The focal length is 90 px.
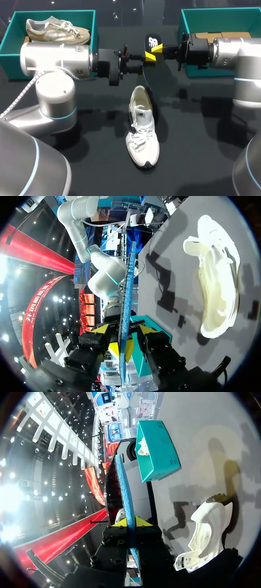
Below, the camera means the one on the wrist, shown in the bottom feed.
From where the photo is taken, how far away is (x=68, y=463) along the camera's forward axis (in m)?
4.75

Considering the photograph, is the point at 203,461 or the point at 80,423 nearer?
the point at 203,461

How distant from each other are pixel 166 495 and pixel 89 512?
276.46 inches

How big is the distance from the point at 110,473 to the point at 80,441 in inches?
226.02

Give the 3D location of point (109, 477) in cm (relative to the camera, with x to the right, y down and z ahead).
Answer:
(-72.3, -27.5, 266.4)

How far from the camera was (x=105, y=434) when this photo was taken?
6407mm

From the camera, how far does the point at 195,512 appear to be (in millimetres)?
156

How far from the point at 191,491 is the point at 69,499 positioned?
20.843 ft

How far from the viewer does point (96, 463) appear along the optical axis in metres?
6.82

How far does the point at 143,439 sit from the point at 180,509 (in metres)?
0.48

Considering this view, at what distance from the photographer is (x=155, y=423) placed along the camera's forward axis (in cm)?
37.0

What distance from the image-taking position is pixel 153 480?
0.66 m

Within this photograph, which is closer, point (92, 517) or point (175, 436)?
point (175, 436)

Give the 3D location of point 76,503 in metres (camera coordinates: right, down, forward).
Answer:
(-3.994, 1.216, 5.179)

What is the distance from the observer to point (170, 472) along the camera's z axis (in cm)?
47.4

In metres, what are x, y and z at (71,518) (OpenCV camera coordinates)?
(-4.132, 2.171, 4.581)

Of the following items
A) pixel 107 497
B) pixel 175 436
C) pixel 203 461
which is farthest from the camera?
pixel 107 497

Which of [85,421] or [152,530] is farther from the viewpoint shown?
[85,421]

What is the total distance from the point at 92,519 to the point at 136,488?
538.3cm

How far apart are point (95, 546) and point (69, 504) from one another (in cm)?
405.3

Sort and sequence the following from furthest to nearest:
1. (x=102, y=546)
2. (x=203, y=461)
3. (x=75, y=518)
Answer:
(x=75, y=518) > (x=203, y=461) > (x=102, y=546)

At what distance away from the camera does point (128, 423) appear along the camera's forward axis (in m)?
4.66

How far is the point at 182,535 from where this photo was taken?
0.39 metres
